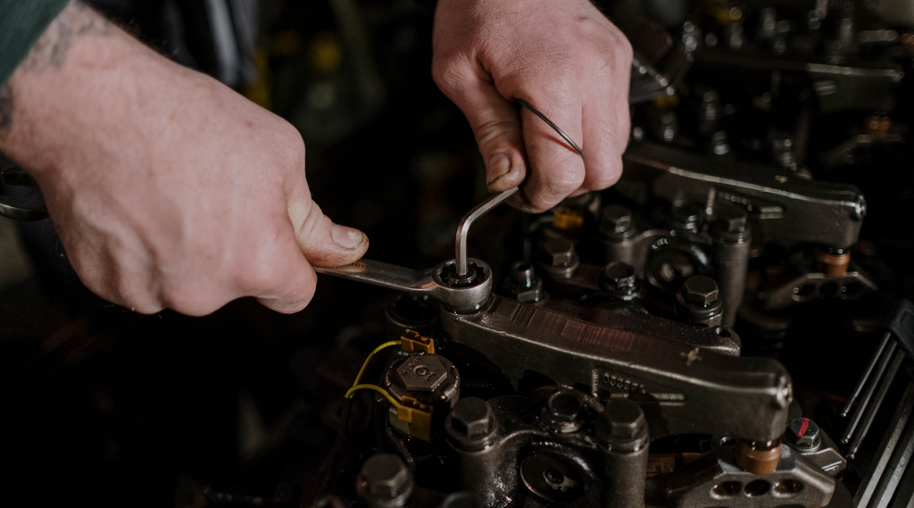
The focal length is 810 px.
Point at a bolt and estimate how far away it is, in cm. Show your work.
Pixel: (622, 426)
Opposite edges: (610, 400), (635, 451)
Size in the image = sqrt((635 - 610)^2 + (451 - 400)^2) = 57 px
True size ≈ 2.9 cm
Distance = focal length * true size / size in the image = 810 * 2.9 / 57 = 41.2 cm
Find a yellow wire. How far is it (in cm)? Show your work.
Pixel: (376, 389)
Opposite edges: (349, 388), (400, 403)
Size in the image = sqrt((400 - 349)^2 + (403 - 388)^2) = 53 px
True size ≈ 3.3 cm
Distance = focal length * true size / size in the image = 810 * 3.3 / 53 = 50.4 cm
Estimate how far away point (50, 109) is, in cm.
41.3
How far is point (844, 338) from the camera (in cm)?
60.5
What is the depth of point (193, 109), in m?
0.436
